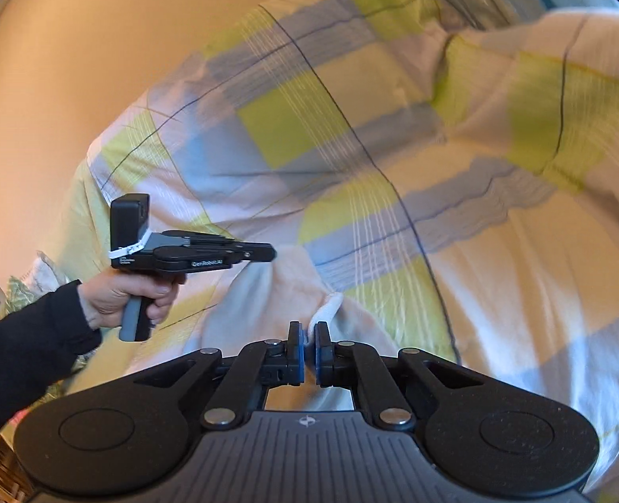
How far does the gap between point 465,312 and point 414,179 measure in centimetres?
27.5

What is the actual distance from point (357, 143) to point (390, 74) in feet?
0.513

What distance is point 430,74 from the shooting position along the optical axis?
45.4 cm

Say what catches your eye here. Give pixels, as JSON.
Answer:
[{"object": "pale peach soft cotton garment", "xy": [287, 279]}]

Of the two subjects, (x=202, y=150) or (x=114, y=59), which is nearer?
(x=202, y=150)

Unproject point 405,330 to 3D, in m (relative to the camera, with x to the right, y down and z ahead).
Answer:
(0.073, 0.059, 0.213)

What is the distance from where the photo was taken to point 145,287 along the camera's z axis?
0.290 m

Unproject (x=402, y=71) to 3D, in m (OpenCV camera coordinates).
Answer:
(0.176, -0.346, 0.474)

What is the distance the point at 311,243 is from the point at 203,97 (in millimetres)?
379

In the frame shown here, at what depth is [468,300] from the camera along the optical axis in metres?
0.195

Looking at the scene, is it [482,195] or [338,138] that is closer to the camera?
[482,195]

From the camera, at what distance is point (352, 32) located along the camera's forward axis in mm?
454

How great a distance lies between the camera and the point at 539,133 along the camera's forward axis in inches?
9.51

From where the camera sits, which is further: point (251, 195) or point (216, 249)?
point (251, 195)

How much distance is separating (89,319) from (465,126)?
60.5 centimetres

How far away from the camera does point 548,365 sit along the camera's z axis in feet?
0.402

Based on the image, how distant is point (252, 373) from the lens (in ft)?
0.233

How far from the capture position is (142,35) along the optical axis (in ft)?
2.240
